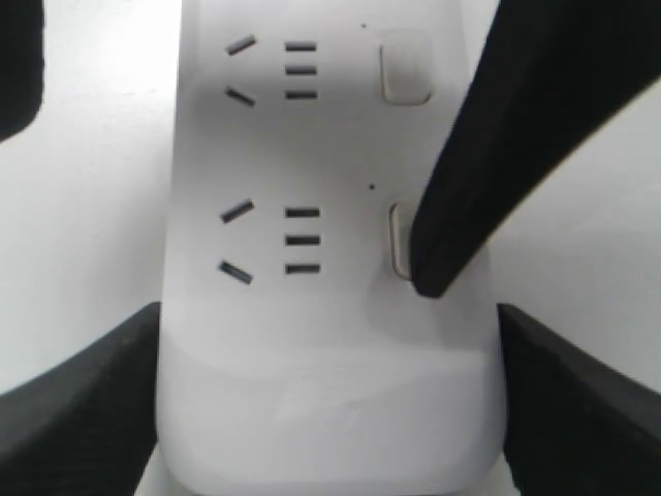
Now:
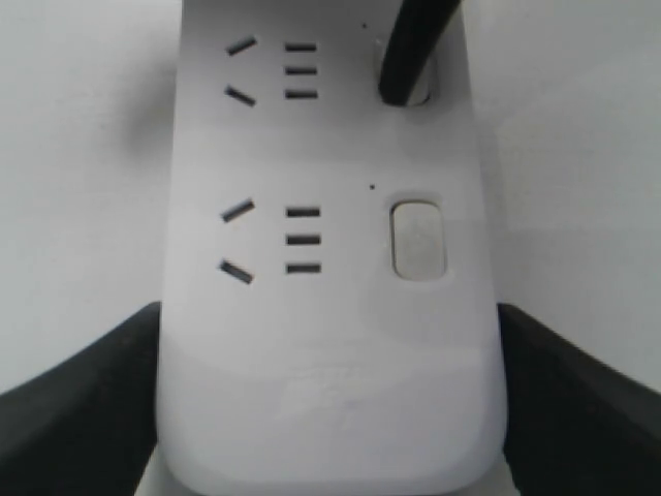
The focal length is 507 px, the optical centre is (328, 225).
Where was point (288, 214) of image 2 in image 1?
[288, 214]
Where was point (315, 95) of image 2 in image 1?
[315, 96]
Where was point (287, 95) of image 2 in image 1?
[287, 96]
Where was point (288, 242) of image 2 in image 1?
[288, 242]
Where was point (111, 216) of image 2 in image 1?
[113, 216]
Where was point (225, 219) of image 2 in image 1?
[225, 220]
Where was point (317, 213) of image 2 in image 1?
[317, 213]
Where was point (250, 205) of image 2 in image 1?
[249, 205]
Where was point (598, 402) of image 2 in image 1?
[596, 403]
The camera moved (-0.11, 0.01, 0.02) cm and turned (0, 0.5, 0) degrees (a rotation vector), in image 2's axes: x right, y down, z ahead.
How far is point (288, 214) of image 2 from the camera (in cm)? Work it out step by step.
Same point in image 1: (288, 214)
Lens distortion: small
Without the rotation = (288, 214) rotated by (0, -0.5, 0) degrees = (284, 214)
Disparity in x = 284 - 288 = -4 px, too small to triangulate
Depth by eye ≈ 10.6 cm
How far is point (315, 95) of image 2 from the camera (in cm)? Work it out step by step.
Same point in image 1: (315, 96)
Lens distortion: small
Without the rotation = (315, 96) rotated by (0, -0.5, 0) degrees = (311, 96)
Disparity in x = 311 - 315 = -4 px, too small to triangulate
Depth by eye ≈ 11.5 cm
